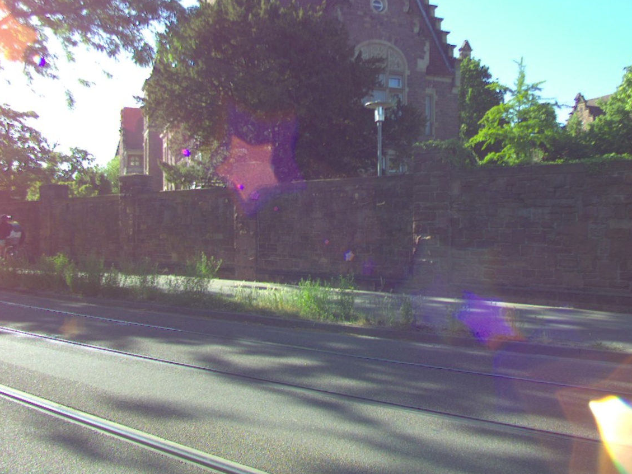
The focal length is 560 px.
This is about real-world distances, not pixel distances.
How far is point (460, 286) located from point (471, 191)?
1.66 m

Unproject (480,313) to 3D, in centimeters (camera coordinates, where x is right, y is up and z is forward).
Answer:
(251, -113, 873)

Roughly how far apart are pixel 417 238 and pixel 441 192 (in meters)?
0.98

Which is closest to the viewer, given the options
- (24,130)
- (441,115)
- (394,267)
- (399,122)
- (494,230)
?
(494,230)

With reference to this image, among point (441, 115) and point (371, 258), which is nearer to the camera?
point (371, 258)

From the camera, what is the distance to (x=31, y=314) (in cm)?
1002

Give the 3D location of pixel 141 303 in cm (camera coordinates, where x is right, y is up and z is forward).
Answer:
(-325, -120, 1035)

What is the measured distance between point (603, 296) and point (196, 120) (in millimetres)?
17155

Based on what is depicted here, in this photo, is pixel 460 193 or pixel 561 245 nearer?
pixel 561 245

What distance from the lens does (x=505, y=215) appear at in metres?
9.78

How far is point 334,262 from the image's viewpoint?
39.1 feet

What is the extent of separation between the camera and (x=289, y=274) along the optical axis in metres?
12.7

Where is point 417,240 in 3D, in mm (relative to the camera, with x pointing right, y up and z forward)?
(1912, -64, 10652)

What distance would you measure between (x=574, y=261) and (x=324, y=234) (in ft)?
16.2

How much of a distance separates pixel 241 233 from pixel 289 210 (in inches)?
59.8

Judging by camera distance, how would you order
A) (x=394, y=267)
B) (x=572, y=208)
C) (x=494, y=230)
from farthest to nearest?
(x=394, y=267) > (x=494, y=230) > (x=572, y=208)

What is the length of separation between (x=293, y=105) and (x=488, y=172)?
854 centimetres

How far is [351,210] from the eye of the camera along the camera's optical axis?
11653mm

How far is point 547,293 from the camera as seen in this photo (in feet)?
30.7

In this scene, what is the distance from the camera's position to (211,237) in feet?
46.4

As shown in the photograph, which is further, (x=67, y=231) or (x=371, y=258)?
(x=67, y=231)

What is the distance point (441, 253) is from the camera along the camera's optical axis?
10417mm

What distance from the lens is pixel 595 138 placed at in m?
70.5
